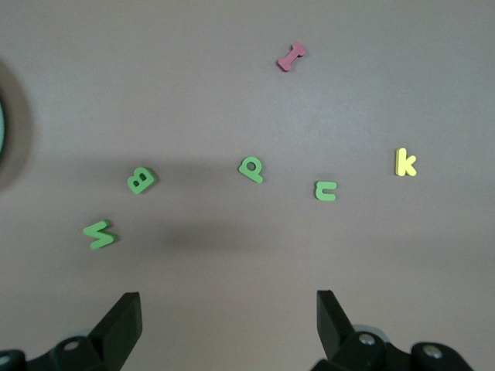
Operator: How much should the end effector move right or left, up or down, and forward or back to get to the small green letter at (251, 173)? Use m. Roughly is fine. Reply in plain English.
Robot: The end effector reaches the small green letter at (251, 173) with its fingertips after moving 0.02 metres to the right, 0.05 metres up and 0.20 metres forward.
